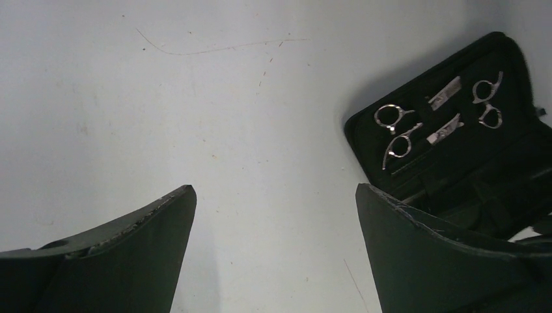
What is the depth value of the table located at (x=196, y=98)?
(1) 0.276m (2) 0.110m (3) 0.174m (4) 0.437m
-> (1) 0.276m
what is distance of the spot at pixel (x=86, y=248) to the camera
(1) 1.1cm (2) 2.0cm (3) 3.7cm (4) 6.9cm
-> (4) 6.9cm
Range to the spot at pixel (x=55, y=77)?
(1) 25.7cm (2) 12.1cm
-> (1) 25.7cm
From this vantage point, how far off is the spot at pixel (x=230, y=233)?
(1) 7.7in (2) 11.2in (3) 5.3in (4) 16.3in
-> (2) 11.2in
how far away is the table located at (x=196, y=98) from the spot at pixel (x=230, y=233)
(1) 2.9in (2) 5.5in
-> (2) 5.5in
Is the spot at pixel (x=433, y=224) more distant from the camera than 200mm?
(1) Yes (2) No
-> (2) No
